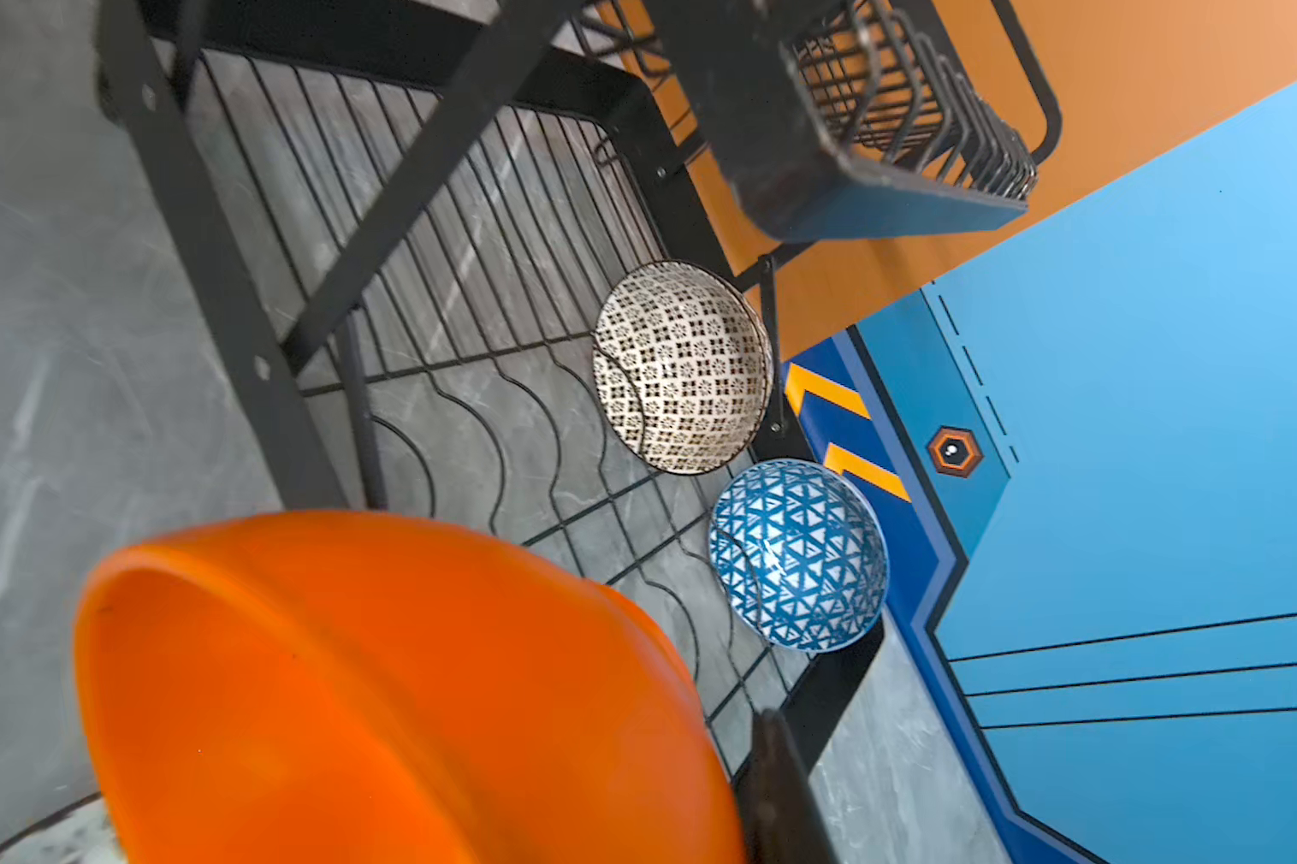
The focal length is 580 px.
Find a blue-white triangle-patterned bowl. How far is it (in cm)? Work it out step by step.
Position in the image: (798, 547)
Edge pixels: (726, 589), (876, 519)
Size in pixels = sqrt((876 - 726)**2 + (589 - 519)**2) = 166 px
True size ~ 10.9 cm
Distance from the camera = focal length * true size / size in pixels = 580 * 10.9 / 166 = 38.1 cm
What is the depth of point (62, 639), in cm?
17.8
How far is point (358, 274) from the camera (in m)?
0.16
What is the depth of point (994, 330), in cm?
46.6
